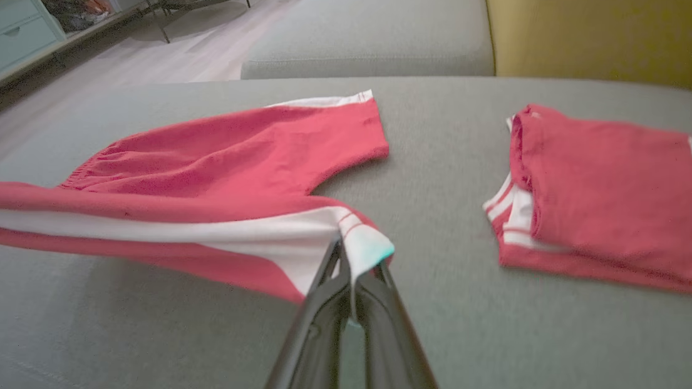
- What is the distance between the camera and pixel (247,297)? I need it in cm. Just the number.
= 25.1
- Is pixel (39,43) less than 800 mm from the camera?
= no
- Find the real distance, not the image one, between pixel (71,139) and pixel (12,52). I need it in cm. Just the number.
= 206.2
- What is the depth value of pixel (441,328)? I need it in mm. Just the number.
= 215
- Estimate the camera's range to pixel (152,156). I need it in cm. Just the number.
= 30.6
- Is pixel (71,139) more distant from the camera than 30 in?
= no
